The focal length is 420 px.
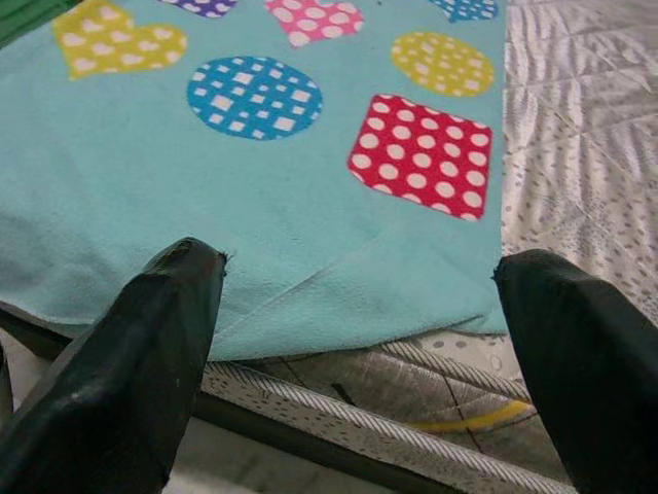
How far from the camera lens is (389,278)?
1.033ft

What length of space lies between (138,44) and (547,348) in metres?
0.478

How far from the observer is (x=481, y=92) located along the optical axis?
19.40 inches

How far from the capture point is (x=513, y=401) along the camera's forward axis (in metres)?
0.292

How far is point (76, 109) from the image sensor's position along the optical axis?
364 millimetres

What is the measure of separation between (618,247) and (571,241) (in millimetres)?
47

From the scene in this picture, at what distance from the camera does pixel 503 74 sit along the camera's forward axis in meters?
0.528

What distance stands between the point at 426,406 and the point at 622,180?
344 millimetres

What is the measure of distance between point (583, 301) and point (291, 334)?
0.226m

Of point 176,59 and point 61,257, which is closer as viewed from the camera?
point 61,257

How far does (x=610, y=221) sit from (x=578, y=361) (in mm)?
414

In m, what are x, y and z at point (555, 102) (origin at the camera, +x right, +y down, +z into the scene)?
(0.280, -0.177, 0.516)

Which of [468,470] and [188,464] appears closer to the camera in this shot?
[468,470]

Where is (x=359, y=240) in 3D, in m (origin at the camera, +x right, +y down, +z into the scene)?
(0.025, -0.004, 0.335)

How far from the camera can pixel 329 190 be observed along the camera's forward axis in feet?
1.184

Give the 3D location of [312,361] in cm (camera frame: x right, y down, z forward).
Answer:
(-1.1, 8.2, 29.9)

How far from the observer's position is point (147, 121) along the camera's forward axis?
14.59 inches

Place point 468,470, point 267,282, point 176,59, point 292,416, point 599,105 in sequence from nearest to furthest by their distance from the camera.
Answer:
point 267,282 → point 468,470 → point 292,416 → point 176,59 → point 599,105

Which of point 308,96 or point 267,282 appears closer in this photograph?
point 267,282

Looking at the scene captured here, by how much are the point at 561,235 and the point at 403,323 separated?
0.662 feet

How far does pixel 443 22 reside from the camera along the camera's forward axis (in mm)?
578

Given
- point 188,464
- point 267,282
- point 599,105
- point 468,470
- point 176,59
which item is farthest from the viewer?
point 188,464

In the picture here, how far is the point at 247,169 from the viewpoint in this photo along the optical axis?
35.9 cm
